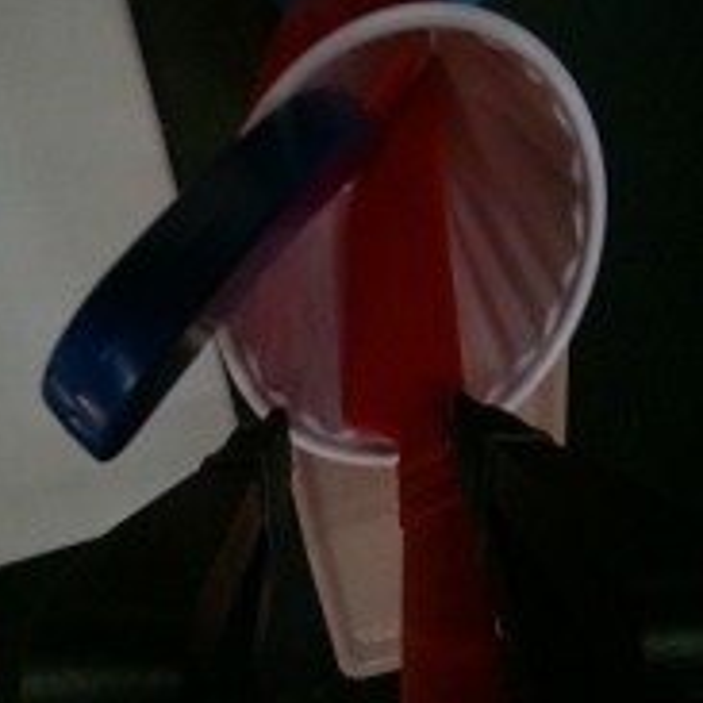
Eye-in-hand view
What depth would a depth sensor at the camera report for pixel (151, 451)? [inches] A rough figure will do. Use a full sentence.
Relative to the camera, pixel (151, 451) sits at a depth of 12 in.
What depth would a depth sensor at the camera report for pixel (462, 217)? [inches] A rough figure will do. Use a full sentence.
Relative to the camera, pixel (462, 217) sits at a depth of 8 in.
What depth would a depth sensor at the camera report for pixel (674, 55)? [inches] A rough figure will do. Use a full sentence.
Relative to the camera, pixel (674, 55) sits at a depth of 10 in.
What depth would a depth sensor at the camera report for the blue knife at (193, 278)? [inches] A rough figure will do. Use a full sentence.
Relative to the camera, the blue knife at (193, 278) sits at a depth of 4 in.
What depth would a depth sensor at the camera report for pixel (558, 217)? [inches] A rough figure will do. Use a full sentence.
Relative to the camera, pixel (558, 217) sits at a depth of 6 in.
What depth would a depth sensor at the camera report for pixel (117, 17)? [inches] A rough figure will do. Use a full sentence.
Relative to the camera, pixel (117, 17) sits at a depth of 8 in.
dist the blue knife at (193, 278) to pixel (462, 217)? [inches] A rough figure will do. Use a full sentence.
Pixel (462, 217) lies at a distance from the blue knife at (193, 278) of about 5 in.
